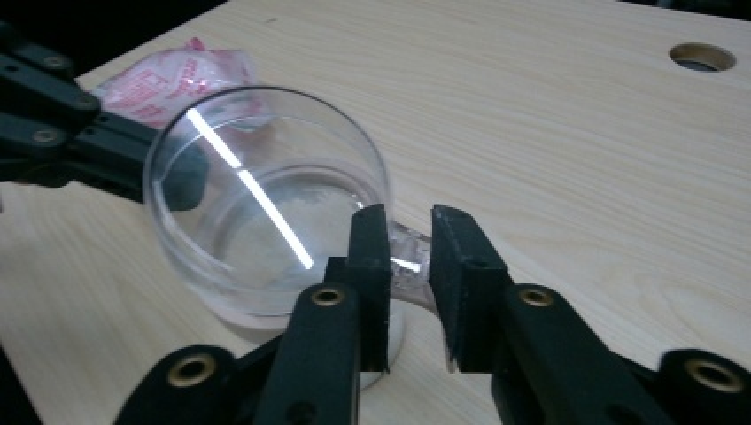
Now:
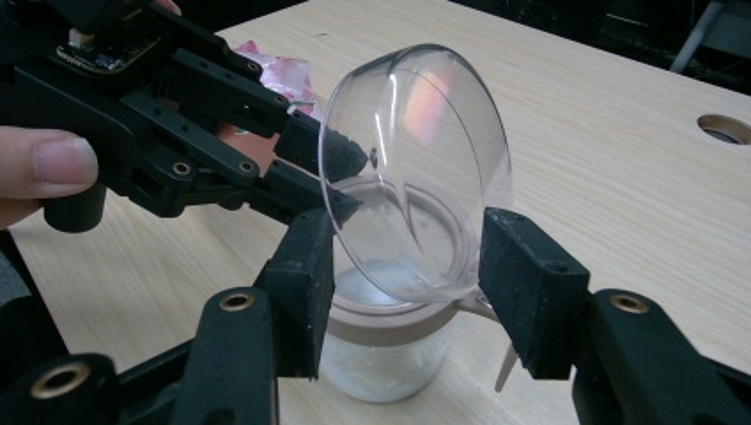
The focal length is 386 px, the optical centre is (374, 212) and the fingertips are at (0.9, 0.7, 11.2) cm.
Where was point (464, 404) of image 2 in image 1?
[426, 388]
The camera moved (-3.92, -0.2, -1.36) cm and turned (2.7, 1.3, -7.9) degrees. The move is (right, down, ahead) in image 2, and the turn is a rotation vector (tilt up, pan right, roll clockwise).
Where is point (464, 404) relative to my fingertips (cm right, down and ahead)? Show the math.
Match in image 1: (426, 388)
Lens distortion: small
Corrected for the turn = (426, 388) rotated by (-2.7, -1.3, 7.9) degrees = (392, 415)
Parallax in x = 392 − 464 = -72 px
Pixels from centre = 392 − 374 = 18 px
Depth = (focal length × move right − pixels from centre × move ahead) ÷ parallax = (386 × (-3.92) − 18 × (-1.36)) ÷ (-72) = (-1513.12 − (-24.48)) ÷ (-72) = -1488.64 ÷ (-72) = 20.7 cm
Right of the camera = (x − centre x) × depth ÷ focal length = (464 − 374) × 20.7 ÷ 386 = 4.8 cm
Down from the camera = (y − centre y) × depth ÷ focal length = (404 − 212) × 20.7 ÷ 386 = 10.3 cm
Offset = (right, down, depth) − fingertips = (4.8, 10.3, 20.7) − (0.9, 0.7, 11.2) = (3.9, 9.6, 9.5) cm
Would the fingertips close on that exact spot? no
